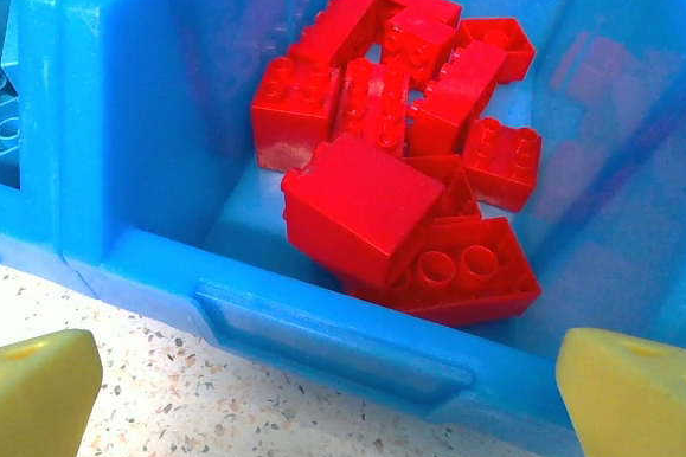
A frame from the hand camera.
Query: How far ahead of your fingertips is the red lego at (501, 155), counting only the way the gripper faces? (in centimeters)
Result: 11.0 cm.
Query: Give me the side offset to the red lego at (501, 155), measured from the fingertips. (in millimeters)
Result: 74 mm right.
